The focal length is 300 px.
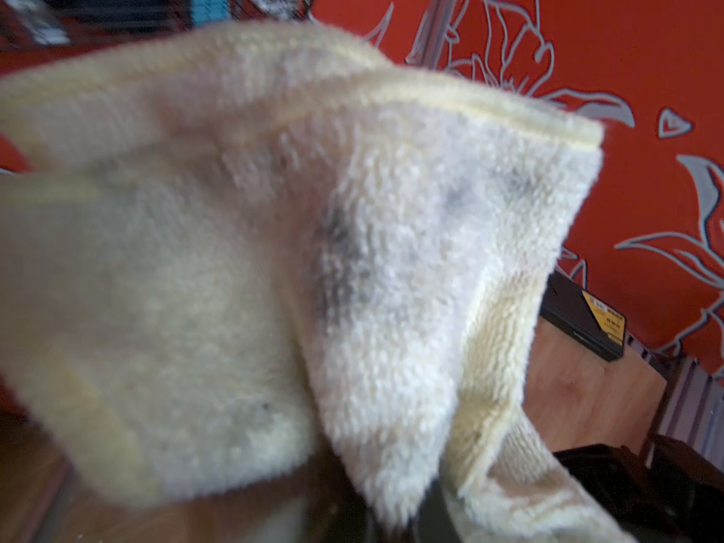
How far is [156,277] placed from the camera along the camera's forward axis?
7.1cm

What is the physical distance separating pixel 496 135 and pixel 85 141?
8.9 cm

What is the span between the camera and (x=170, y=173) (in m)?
0.07

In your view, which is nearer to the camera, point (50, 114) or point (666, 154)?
point (50, 114)

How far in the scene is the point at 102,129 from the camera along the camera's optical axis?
7.1cm

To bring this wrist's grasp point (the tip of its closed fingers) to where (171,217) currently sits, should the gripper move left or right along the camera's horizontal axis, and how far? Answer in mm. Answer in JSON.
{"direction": "left", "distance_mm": 50}

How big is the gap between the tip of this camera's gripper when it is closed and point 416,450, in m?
0.03

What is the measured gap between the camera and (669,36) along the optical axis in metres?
0.35

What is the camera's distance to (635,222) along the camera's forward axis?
479 millimetres

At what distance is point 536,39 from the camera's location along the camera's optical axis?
470mm

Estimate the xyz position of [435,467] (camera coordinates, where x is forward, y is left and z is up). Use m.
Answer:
(0.067, -0.017, -0.040)

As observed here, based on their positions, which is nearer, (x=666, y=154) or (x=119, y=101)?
(x=119, y=101)

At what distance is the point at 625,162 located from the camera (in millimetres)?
452

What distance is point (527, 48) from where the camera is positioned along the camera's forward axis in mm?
488

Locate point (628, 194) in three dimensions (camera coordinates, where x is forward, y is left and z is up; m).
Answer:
(0.470, -0.455, 0.122)

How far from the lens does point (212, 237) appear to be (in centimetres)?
6.9

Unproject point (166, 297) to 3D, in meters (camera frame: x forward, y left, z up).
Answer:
(0.072, 0.042, -0.005)

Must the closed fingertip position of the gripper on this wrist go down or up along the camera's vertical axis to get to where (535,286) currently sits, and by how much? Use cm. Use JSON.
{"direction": "up", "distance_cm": 4.4}

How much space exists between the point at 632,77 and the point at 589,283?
360mm

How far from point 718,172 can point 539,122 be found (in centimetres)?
56.3

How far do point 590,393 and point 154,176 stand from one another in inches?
22.69

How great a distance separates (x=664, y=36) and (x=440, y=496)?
1.901 feet

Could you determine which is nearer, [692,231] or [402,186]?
[402,186]

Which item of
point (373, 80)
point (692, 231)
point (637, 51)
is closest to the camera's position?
point (373, 80)

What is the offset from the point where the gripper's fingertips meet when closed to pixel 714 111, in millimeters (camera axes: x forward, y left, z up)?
(252, -456, 246)

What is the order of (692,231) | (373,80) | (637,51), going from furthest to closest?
1. (692,231)
2. (637,51)
3. (373,80)
